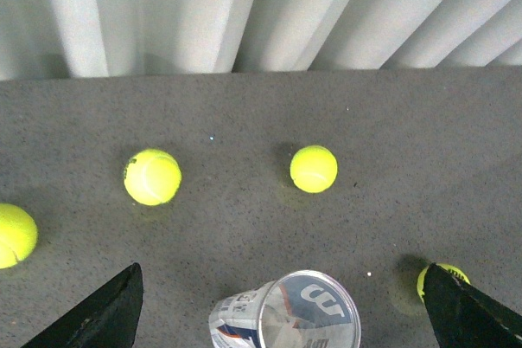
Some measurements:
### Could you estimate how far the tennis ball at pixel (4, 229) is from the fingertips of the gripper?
33.8 centimeters

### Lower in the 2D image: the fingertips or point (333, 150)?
the fingertips

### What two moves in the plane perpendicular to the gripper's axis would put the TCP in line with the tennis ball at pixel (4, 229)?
left 24.7 centimeters, down 11.6 centimeters

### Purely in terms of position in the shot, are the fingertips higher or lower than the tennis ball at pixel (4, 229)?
lower

